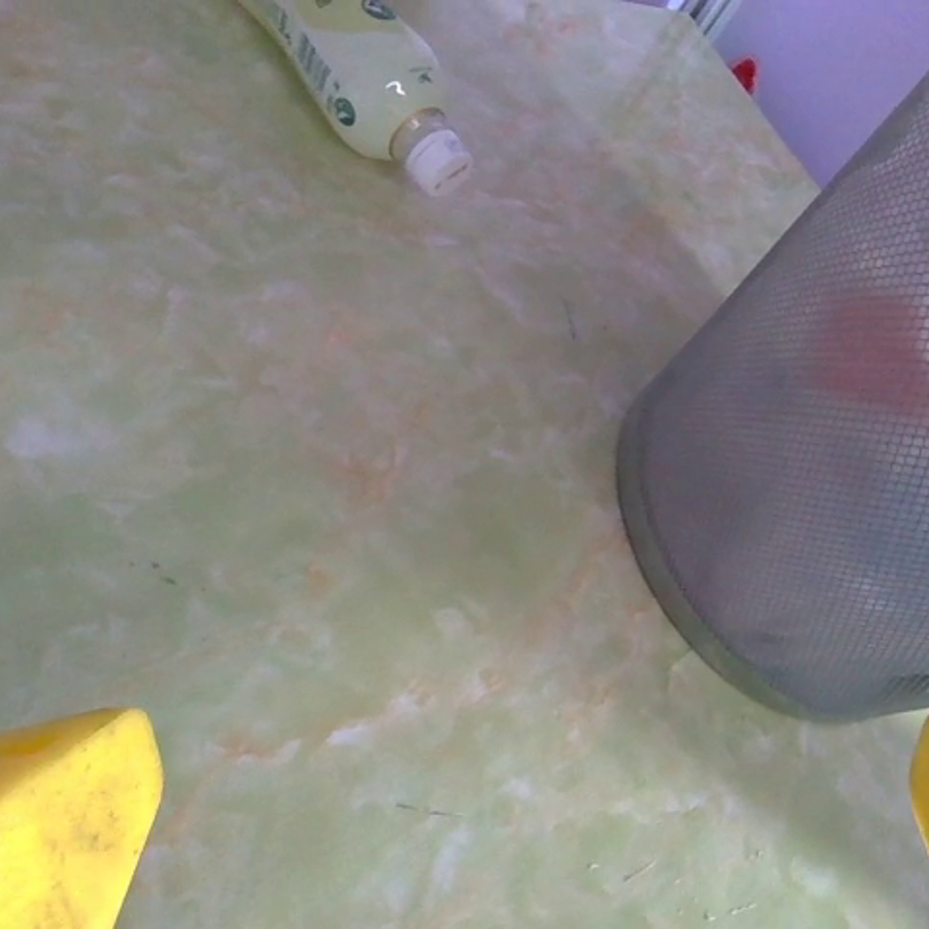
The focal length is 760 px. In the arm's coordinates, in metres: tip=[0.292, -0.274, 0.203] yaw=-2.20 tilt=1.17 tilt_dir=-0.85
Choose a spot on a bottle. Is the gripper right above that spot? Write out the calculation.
Bottle: pixel (372, 76)
Spot straight below the gripper: (256, 864)
Offset right in the image ≈ -0.027 m (measured in the arm's xy plane; from this camera angle, the point appears right of the landing spot)
Offset up in the image ≈ 0.326 m
Image right, in the arm's axes = (cos(yaw), sin(yaw)) = (cos(-2.20), sin(-2.20)) = (-0.589, -0.808)
Image up, in the arm's axes = (-sin(yaw), cos(yaw)) = (0.808, -0.589)
Move = offset right · image right + offset up · image up = -0.027 · (-0.589, -0.808) + 0.326 · (0.808, -0.589) = (0.279, -0.170) m
Target = tip + move = (0.292, -0.274) + (0.279, -0.170) = (0.571, -0.444) m
Distance to move = √(0.279² + (-0.170)²) = 0.327 m
Lined up (within 0.02 m)? 0.327 ≥ 0.02, so no
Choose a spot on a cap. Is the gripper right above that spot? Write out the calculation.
Cap: pixel (440, 163)
Spot straight below the gripper: (256, 864)
Offset right in the image ≈ 0.016 m
Offset up in the image ≈ 0.306 m
Image right, in the arm's axes = (cos(yaw), sin(yaw)) = (cos(-2.20), sin(-2.20)) = (-0.589, -0.808)
Image up, in the arm's axes = (-sin(yaw), cos(yaw)) = (0.808, -0.589)
Move = offset right · image right + offset up · image up = 0.016 · (-0.589, -0.808) + 0.306 · (0.808, -0.589) = (0.238, -0.193) m
Target = tip + move = (0.292, -0.274) + (0.238, -0.193) = (0.530, -0.467) m
Distance to move = √(0.238² + (-0.193)²) = 0.306 m
Lined up (within 0.02 m)? 0.306 ≥ 0.02, so no
